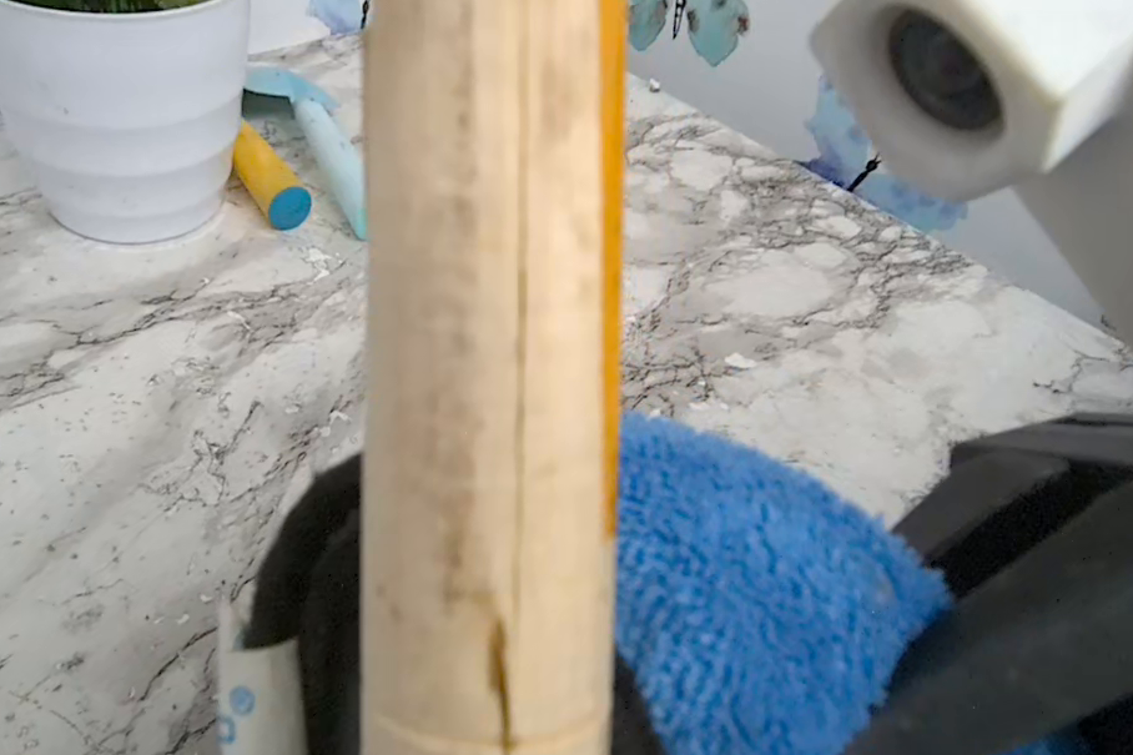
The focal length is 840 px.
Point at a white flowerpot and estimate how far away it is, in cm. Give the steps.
Pixel: (117, 91)
Edges: (1, 113), (239, 108)
Apparent size = √((239 − 1)² + (113 − 108)²) = 238 px
True size ≈ 10.3 cm
Distance = focal length × true size / apparent size = 840 × 10.3 / 238 = 36.4 cm
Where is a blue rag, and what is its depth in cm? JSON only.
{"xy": [775, 610], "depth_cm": 8.7}
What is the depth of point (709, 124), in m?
0.618
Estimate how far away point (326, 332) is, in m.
0.395
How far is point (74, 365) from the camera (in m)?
0.360
